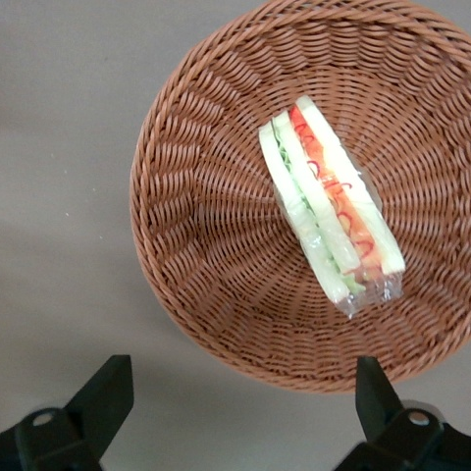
Input: If I pad the canvas so the sandwich ends up centred, which side needs the extra padding, right or left?
Output: right
Input: Suppose the lens faces south horizontally: is the sandwich more to the west or east of the image centre?
Output: west
